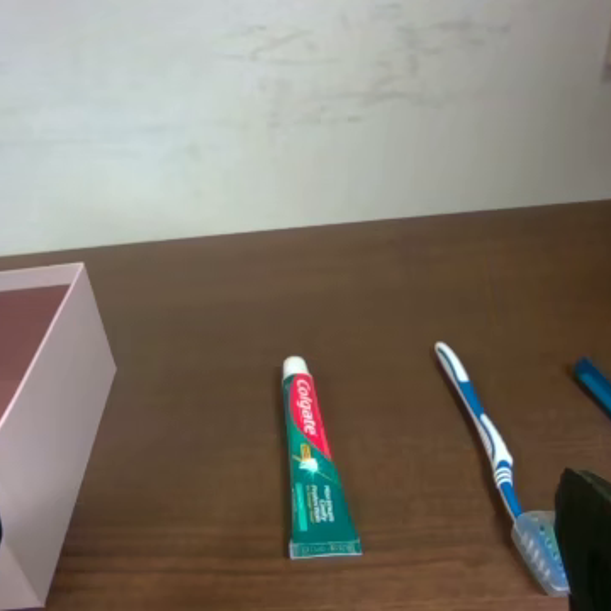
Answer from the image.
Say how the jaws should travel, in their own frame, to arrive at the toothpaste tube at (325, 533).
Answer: Using the gripper's own axes, the move from the fingertips to the toothpaste tube at (325, 533) is 30 mm to the right, 143 mm down and 126 mm forward.
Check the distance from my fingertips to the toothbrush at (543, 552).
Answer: The fingertips are 46 mm from the toothbrush at (543, 552).
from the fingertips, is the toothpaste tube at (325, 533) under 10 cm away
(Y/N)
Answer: N
